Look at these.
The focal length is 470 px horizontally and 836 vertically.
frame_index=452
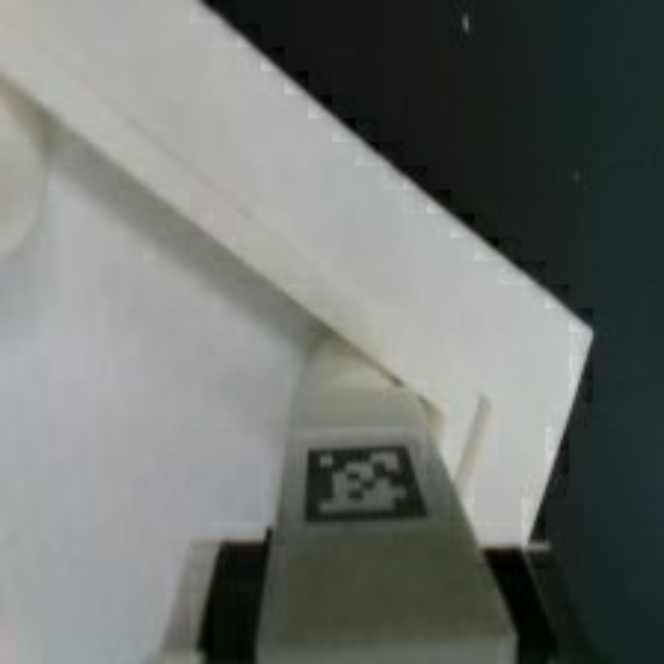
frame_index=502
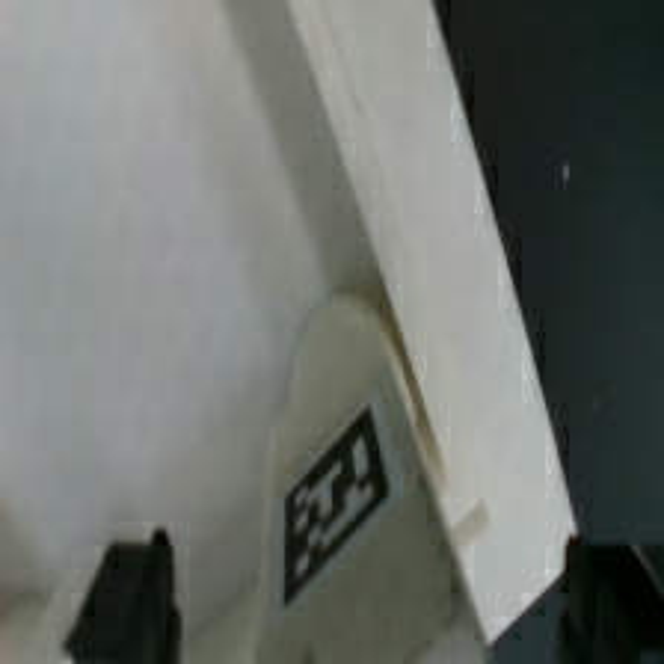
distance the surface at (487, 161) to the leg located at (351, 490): 8.3 cm.
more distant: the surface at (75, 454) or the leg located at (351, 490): The surface at (75, 454).
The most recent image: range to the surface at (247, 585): 15.5 cm.
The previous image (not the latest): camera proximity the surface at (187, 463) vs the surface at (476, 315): The surface at (476, 315).
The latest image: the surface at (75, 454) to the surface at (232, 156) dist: 7.2 cm.
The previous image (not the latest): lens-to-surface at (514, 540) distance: 13.0 cm.
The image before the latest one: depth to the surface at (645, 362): 15.3 cm.
